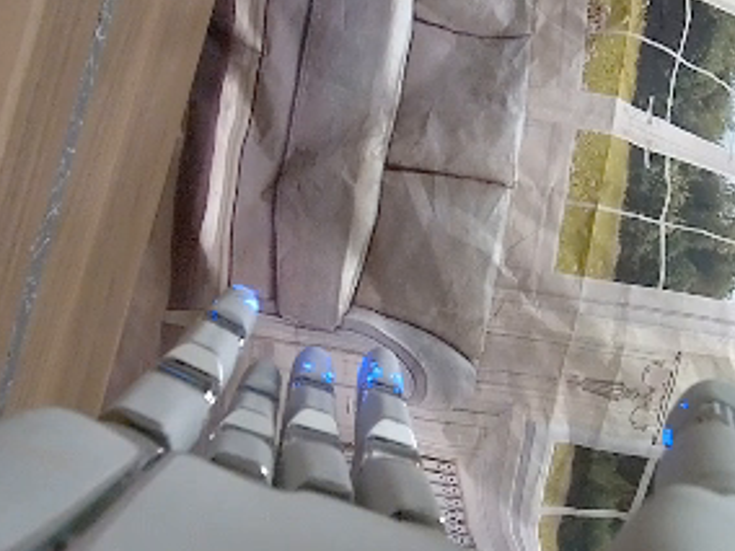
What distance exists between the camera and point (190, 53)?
0.592 m

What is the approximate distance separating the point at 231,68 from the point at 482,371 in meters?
0.414

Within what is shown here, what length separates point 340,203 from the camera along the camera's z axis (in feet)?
2.168

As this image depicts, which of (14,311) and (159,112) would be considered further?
(159,112)

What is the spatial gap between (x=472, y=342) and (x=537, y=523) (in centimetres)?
22.6

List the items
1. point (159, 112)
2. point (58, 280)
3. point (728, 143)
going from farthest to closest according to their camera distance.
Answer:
point (728, 143) → point (159, 112) → point (58, 280)

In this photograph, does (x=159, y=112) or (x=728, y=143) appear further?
(x=728, y=143)

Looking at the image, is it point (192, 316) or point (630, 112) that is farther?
point (630, 112)

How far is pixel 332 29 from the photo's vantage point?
0.690 meters

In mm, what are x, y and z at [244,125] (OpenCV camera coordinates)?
(-132, -146, 654)

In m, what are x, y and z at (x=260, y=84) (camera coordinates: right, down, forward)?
(-0.116, -0.189, 0.664)

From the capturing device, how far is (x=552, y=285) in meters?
0.646

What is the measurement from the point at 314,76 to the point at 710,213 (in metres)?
0.485

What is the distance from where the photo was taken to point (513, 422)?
0.665 m

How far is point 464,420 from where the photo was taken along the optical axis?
26.23 inches

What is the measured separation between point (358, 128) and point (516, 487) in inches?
17.01

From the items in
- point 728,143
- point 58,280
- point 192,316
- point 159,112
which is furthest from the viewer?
point 728,143

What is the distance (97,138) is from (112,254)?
0.386 feet

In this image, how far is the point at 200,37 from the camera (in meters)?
0.615

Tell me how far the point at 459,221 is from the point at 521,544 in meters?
0.362

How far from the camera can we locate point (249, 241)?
628 millimetres

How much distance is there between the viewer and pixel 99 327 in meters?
0.507

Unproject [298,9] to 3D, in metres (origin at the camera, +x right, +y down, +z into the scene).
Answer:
(-0.075, -0.269, 0.685)
